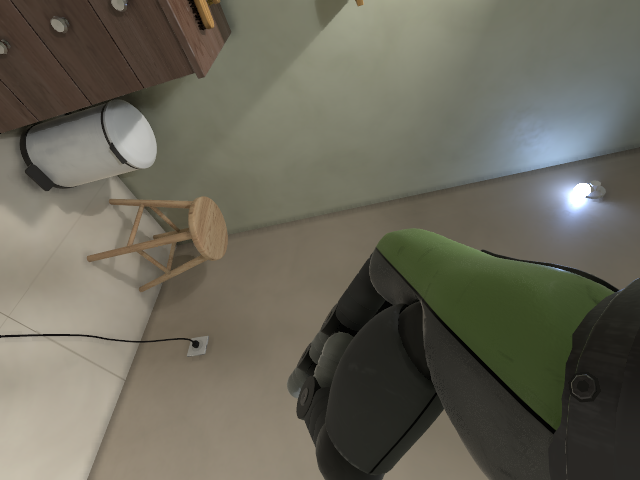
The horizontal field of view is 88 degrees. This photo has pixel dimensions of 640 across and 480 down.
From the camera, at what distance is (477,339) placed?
2.50 inches

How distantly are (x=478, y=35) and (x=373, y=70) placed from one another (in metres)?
0.38

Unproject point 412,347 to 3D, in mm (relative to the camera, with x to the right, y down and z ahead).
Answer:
(23, 27, 83)

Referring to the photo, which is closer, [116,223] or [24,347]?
[24,347]

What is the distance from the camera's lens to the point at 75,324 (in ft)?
4.06

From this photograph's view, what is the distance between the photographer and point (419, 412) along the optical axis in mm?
83

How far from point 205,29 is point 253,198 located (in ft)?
2.82

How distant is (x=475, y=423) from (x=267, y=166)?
1.58 meters

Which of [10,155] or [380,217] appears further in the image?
[380,217]

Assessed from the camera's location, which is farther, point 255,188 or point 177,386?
point 255,188

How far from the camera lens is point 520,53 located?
123.5cm

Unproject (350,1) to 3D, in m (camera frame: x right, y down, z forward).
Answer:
(0.103, -0.803, 1.109)

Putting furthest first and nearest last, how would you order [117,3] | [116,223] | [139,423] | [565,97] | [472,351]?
[116,223] > [565,97] > [139,423] > [117,3] > [472,351]

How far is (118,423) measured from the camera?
128.0 cm

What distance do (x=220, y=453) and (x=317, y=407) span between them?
4.049 feet

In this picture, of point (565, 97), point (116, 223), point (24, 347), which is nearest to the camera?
point (24, 347)

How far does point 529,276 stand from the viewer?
67 millimetres

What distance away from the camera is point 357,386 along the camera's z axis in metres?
0.09

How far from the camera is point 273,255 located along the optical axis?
1683mm

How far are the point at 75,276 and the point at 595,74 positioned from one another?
2177 millimetres

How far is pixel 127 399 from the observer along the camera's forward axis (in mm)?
1341

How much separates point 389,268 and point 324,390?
0.06 m

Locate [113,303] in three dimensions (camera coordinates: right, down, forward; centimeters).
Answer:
(-89.3, 27.5, 142.4)
